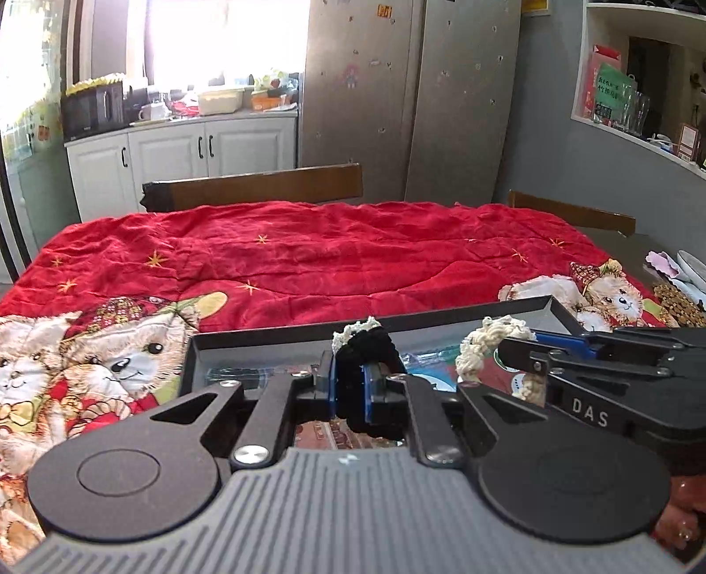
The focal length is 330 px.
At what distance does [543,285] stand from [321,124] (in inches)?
42.13

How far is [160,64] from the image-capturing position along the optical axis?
146.8cm

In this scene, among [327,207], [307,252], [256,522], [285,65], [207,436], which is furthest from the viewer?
[285,65]

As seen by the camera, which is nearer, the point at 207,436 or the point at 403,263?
the point at 207,436

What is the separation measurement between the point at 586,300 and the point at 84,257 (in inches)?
25.71

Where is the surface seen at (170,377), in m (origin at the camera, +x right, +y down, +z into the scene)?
(-0.137, 0.074, 0.218)

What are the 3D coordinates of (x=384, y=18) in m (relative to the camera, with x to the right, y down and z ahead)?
(0.133, -0.987, 0.945)

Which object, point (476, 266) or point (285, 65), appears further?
point (285, 65)

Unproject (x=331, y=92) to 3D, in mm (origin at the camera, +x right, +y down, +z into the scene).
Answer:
(-68, -708, 1097)

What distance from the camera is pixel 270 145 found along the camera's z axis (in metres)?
1.492

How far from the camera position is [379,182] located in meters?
1.323

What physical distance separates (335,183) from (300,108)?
0.749m

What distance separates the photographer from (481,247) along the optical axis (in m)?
0.429

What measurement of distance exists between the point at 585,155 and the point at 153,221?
132.9 cm

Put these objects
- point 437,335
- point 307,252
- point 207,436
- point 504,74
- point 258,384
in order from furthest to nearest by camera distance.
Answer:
point 504,74 > point 307,252 > point 437,335 > point 258,384 > point 207,436

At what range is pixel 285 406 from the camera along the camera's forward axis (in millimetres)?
82

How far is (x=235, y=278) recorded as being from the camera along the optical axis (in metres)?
0.332

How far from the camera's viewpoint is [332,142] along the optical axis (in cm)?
120.8

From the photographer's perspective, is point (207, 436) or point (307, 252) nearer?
point (207, 436)

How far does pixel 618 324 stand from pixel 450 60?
1.220 meters

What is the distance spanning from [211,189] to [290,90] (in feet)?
4.008

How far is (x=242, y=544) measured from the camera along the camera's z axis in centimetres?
3.5

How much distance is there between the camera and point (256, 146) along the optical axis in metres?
1.483
